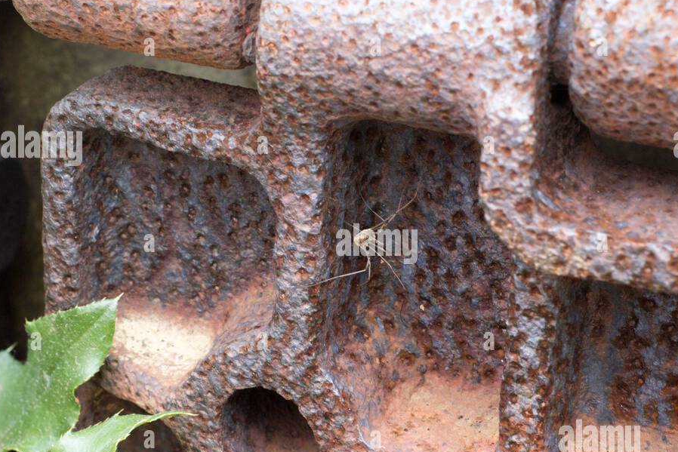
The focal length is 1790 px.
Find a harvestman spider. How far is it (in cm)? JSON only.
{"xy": [372, 244], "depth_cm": 45.7}
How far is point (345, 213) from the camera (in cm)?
45.2
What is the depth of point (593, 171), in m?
0.427
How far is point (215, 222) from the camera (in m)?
0.482
